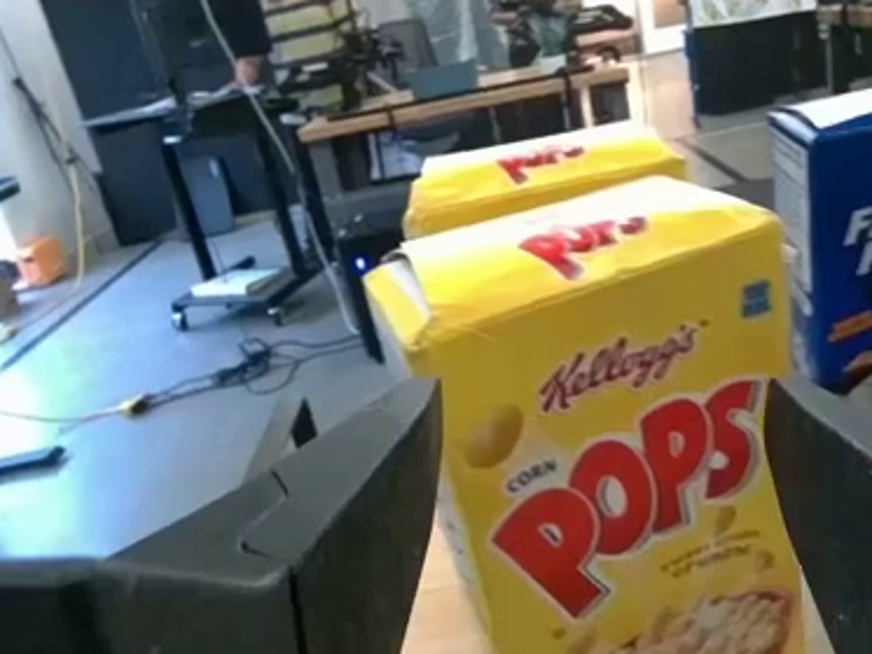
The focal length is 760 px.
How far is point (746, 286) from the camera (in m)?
0.140
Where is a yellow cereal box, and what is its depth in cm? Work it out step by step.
Position in the image: (485, 183)
Edge pixels: (412, 200), (666, 145)
Size in the image = √((666 − 412)² + (200 − 145)²) = 260 px
True size ≈ 6.9 cm
Depth = focal length × true size / size in the image = 760 × 6.9 / 260 = 20.2 cm
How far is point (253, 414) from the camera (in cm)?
262.0
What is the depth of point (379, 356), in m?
2.836
